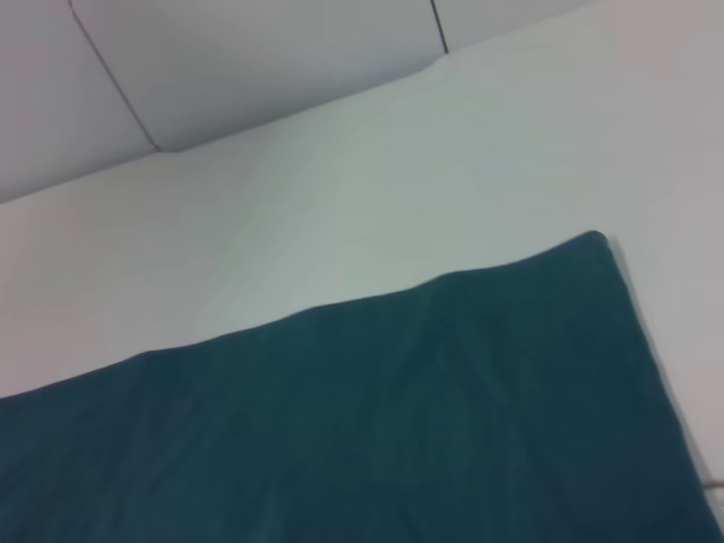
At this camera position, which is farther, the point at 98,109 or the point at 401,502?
the point at 98,109

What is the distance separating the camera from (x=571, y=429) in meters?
0.354

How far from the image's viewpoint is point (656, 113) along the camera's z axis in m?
0.556

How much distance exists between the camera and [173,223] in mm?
731

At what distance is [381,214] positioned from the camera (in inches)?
23.23

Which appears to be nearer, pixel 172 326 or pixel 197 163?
pixel 172 326

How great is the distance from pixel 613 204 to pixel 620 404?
179 mm

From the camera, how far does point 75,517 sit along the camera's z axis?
0.437 m

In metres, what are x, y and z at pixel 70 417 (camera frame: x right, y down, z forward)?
(-0.225, 0.109, 0.522)

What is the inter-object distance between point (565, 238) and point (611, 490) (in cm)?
20.1

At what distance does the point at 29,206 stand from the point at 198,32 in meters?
0.348

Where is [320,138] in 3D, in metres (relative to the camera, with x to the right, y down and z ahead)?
(-0.054, -0.151, 0.764)

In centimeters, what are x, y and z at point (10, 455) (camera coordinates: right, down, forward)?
(-26.5, 13.5, 51.2)

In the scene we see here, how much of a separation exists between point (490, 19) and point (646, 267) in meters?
0.448

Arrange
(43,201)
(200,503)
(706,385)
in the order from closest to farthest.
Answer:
(706,385) < (200,503) < (43,201)

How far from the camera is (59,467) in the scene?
0.480 meters

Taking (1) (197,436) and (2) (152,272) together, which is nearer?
(1) (197,436)

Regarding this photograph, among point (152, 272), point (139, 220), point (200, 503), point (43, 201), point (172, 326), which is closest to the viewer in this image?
point (200, 503)

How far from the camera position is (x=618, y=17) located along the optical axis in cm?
72.2

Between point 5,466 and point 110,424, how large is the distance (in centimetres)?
8.5

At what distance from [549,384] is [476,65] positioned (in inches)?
18.91

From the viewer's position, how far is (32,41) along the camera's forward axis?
2.650 ft

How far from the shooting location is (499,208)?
1.744 feet
